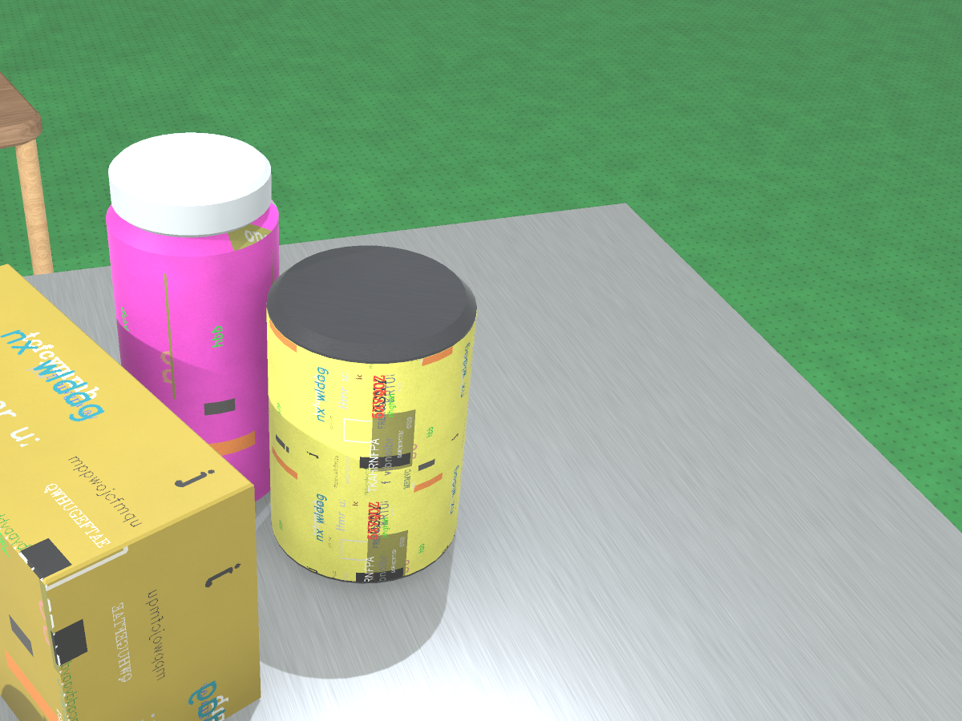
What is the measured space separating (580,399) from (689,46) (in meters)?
3.043

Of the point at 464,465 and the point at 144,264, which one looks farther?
the point at 464,465

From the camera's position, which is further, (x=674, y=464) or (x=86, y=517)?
(x=674, y=464)

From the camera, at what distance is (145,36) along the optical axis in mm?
3167

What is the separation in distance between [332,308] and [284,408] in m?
0.040

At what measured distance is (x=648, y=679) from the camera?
439 mm

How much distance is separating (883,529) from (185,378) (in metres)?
0.294

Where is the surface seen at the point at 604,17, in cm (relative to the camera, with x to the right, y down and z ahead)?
(36.2, -100.4, 358.3)

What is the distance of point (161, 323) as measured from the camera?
431 mm

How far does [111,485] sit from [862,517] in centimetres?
31.8

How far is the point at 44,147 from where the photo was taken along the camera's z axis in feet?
8.537

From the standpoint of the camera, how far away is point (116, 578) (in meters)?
0.342

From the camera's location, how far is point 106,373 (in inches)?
15.81

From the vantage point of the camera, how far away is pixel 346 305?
42.2 cm

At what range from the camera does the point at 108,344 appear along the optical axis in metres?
0.582

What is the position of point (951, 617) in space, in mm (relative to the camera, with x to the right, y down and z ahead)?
(183, 100, 477)

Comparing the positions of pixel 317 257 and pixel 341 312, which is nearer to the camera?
pixel 341 312
